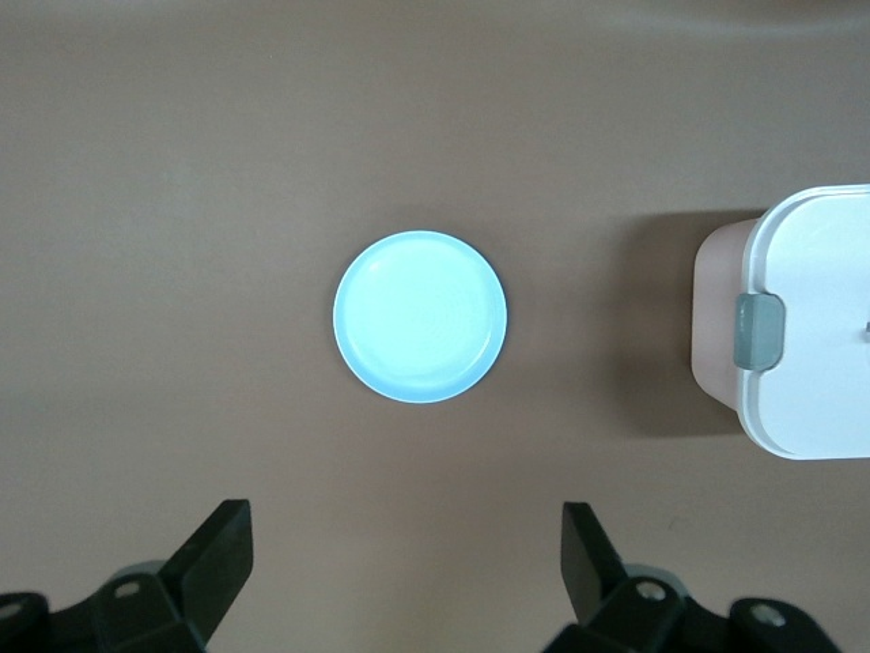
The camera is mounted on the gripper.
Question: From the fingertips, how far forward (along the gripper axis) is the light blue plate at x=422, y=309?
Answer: Roughly 41.3 centimeters.

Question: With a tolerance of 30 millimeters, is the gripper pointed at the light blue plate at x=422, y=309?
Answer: No

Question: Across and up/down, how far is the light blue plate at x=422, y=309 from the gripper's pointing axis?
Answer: 0.9 centimeters to the left; 5.1 centimeters up.

